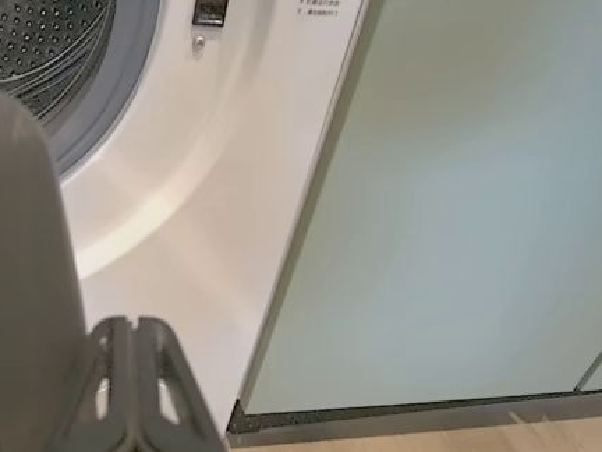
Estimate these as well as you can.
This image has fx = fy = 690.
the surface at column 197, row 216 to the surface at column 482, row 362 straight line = 39.6 cm
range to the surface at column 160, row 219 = 50.6 cm
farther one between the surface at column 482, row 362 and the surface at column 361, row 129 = the surface at column 482, row 362
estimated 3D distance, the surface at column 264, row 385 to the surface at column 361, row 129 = 28.2 cm
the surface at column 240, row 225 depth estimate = 53.2 cm
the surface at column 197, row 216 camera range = 51.4 cm
